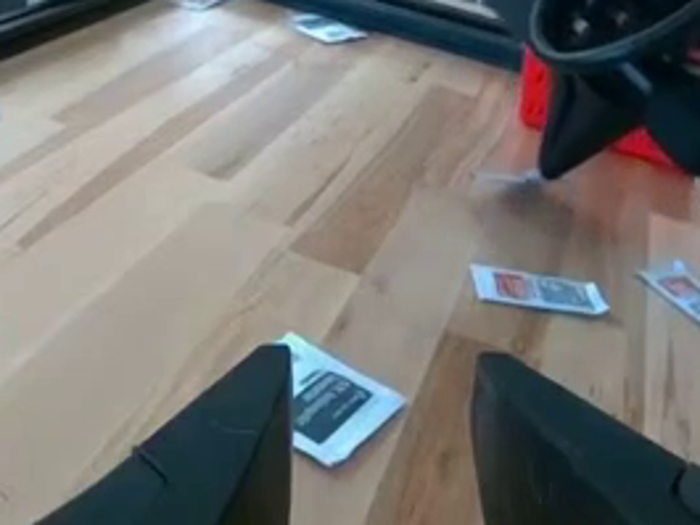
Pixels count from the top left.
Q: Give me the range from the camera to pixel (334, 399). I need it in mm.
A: ~328 mm
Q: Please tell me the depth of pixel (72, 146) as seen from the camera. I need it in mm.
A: ~460 mm
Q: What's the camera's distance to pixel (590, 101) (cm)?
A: ~42.3 cm
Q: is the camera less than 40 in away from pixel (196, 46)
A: yes
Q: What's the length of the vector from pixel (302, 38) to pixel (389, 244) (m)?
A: ~0.311 m
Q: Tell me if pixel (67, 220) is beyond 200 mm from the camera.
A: yes
